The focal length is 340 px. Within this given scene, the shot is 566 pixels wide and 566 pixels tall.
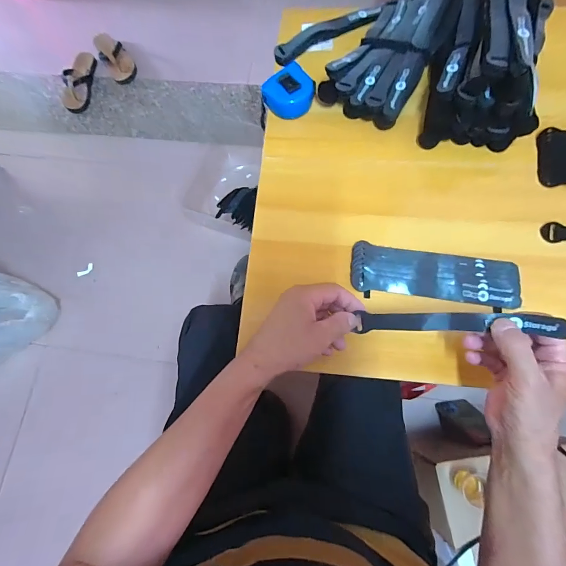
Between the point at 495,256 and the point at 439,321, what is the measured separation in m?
0.151

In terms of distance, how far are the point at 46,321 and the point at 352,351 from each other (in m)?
0.893

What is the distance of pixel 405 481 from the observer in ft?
1.625

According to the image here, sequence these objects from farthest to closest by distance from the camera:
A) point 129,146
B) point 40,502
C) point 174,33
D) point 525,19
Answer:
1. point 174,33
2. point 129,146
3. point 40,502
4. point 525,19

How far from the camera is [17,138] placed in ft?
3.833

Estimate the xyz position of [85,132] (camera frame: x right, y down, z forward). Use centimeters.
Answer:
(-66.7, -51.0, 116.2)

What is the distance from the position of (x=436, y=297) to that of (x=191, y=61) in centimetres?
138.9

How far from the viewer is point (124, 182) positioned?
1.134 metres

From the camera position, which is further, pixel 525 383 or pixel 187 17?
pixel 187 17

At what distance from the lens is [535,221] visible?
0.448 m

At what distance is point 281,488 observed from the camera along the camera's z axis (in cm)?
47.6

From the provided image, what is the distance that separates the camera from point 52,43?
1330 millimetres

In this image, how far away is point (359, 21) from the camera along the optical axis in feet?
1.802

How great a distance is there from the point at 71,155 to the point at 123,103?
24.5 cm

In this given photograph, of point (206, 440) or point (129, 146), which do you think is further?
point (129, 146)

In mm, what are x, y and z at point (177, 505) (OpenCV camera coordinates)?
(-98, 206, 318)

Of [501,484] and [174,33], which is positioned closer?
[501,484]

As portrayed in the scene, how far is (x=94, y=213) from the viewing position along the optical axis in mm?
1102

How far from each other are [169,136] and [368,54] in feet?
2.798

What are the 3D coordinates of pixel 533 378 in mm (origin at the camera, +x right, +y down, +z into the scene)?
(214, 81, 293)

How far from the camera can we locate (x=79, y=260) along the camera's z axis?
1.040 metres

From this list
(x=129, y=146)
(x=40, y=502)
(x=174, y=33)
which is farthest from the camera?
(x=174, y=33)

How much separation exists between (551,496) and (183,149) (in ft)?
4.021
